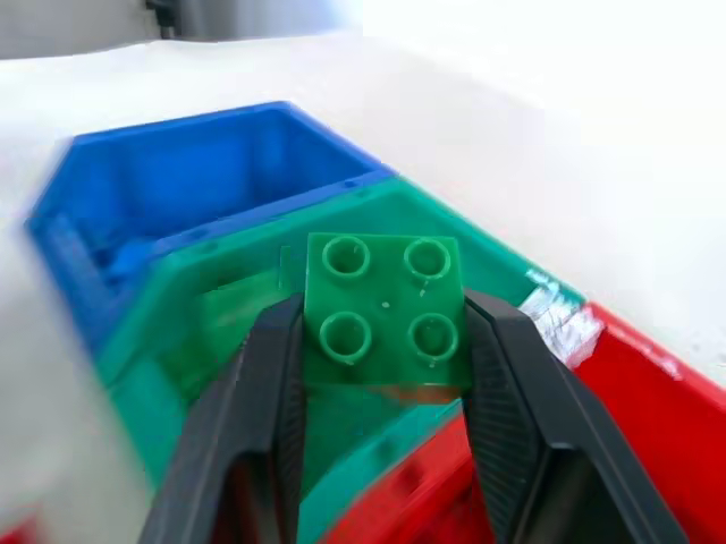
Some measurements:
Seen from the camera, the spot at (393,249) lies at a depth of 9.2 centimeters.
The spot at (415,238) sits 9.4 centimeters from the camera.
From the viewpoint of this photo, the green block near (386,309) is 8.6 centimeters away.
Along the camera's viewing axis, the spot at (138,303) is 18.7 centimeters out.
